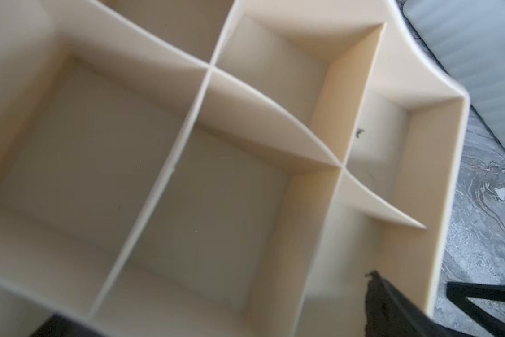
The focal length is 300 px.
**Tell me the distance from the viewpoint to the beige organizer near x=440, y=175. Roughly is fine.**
~0.13 m

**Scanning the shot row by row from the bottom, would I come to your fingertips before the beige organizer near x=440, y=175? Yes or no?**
Yes

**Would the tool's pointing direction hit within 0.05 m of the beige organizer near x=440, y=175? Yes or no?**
No

